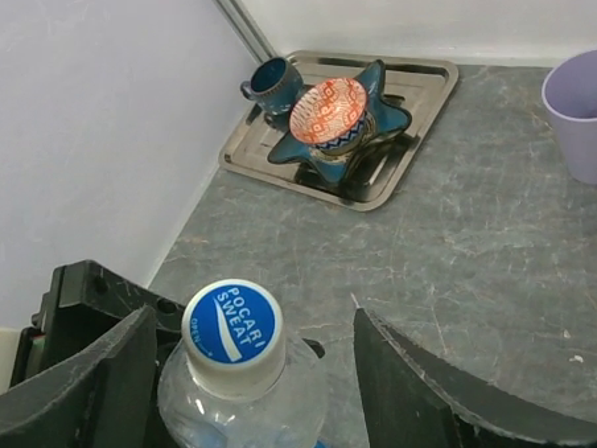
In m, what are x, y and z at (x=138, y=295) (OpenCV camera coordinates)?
(-0.070, 0.031, 0.221)

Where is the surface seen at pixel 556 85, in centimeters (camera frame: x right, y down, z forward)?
(25.5, -13.7, 53.3)

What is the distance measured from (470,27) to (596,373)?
47.7cm

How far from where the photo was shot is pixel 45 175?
743 millimetres

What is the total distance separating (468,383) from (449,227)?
0.567 m

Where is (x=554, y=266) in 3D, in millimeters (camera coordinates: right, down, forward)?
(268, 45, 559)

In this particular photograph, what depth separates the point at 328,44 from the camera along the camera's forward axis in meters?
0.914

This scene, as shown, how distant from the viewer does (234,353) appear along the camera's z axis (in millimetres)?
139

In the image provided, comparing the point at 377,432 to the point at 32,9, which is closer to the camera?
the point at 377,432

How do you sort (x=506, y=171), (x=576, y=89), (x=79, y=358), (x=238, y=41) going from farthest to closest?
(x=238, y=41) > (x=506, y=171) > (x=576, y=89) > (x=79, y=358)

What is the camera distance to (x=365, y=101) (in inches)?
28.46

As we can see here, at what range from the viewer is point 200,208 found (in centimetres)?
87.8

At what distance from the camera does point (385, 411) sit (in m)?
0.110

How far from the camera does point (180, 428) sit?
186 mm

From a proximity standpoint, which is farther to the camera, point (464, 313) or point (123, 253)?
point (123, 253)

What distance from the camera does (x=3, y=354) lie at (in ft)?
0.592

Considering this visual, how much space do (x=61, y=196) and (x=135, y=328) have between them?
2.377ft

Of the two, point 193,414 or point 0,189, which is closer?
point 193,414

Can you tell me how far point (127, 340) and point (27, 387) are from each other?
0.092ft

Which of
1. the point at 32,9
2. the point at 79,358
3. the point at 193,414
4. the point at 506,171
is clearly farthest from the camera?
the point at 32,9

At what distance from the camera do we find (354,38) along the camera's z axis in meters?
0.872

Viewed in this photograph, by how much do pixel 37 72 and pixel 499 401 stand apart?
0.776 metres

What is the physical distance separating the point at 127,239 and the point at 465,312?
567 mm
